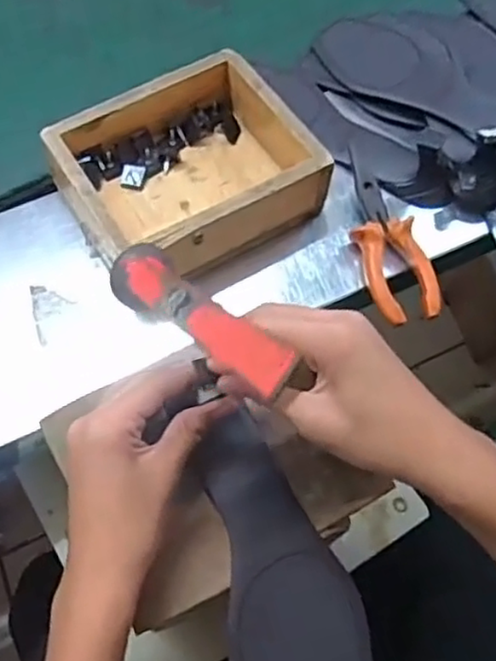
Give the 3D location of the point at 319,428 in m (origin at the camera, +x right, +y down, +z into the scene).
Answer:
(0.036, 0.051, 0.359)

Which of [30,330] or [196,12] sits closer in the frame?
[30,330]

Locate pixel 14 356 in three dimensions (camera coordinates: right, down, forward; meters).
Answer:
(-0.176, 0.019, 0.497)

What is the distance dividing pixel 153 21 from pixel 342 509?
54.3 centimetres

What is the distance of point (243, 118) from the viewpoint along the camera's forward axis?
585 mm

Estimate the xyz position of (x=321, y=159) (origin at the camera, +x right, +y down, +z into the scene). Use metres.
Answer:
(0.054, -0.130, 0.522)

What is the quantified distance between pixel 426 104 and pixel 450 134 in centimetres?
3.9

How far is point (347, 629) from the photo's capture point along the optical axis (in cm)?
40.7

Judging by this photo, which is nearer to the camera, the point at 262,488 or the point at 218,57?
the point at 262,488

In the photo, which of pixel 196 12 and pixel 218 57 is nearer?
pixel 218 57

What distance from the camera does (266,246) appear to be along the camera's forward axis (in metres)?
0.555

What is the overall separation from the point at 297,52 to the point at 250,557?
476 millimetres

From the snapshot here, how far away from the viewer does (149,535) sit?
1.200 ft

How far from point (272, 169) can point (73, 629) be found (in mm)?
387

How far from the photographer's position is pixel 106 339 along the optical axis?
0.504 metres

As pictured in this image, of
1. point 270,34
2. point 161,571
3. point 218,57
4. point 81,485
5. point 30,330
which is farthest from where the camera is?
point 270,34

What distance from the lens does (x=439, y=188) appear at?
0.574 metres

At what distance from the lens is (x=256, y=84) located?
55.0cm

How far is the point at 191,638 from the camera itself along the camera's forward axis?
0.524 meters

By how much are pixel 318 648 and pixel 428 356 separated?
1.049 meters

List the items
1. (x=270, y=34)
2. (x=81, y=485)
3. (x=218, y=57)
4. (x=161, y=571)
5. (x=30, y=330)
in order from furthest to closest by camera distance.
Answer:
1. (x=270, y=34)
2. (x=218, y=57)
3. (x=30, y=330)
4. (x=161, y=571)
5. (x=81, y=485)

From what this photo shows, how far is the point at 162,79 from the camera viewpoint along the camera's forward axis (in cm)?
55.6

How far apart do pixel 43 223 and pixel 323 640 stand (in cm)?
37.4
